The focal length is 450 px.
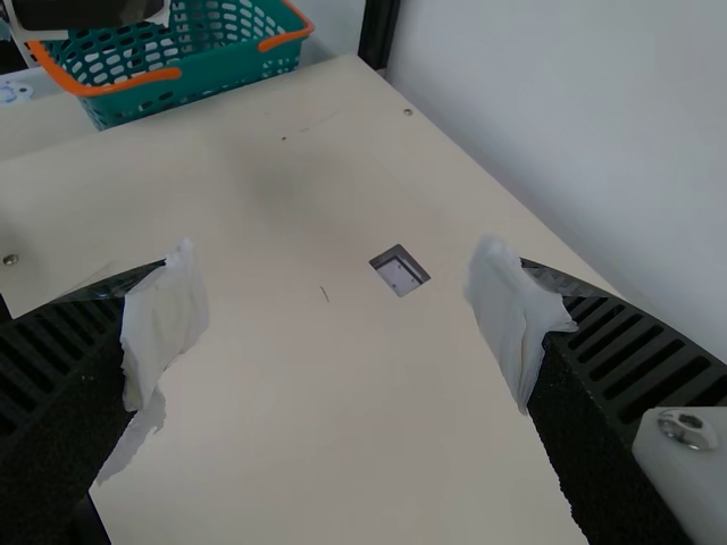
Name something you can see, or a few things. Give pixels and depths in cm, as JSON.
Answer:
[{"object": "orange handle", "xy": [118, 86], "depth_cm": 56.8}]

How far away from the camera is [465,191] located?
634 mm

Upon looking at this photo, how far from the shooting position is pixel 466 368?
19.33 inches

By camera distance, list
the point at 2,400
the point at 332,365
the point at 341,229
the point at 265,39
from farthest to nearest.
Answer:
the point at 265,39 > the point at 341,229 > the point at 332,365 > the point at 2,400

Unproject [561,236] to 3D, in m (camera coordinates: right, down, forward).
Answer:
(0.292, -0.053, 0.659)

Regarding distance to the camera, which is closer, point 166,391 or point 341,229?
point 166,391

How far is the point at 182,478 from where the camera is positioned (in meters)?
0.399

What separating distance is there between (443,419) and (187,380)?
0.860ft

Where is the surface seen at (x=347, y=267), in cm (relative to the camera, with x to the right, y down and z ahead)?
(-2.1, -0.6, 54.0)

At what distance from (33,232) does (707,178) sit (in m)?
0.758

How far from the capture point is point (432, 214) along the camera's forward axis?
603mm

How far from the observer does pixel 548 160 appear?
0.624 meters

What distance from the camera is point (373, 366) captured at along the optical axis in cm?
47.9

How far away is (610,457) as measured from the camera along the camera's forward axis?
0.068 m

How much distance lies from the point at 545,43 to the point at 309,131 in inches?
13.18

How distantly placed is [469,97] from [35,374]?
706 millimetres

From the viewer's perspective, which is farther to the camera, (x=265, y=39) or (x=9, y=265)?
(x=265, y=39)

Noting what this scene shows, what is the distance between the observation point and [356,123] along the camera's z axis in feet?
2.228
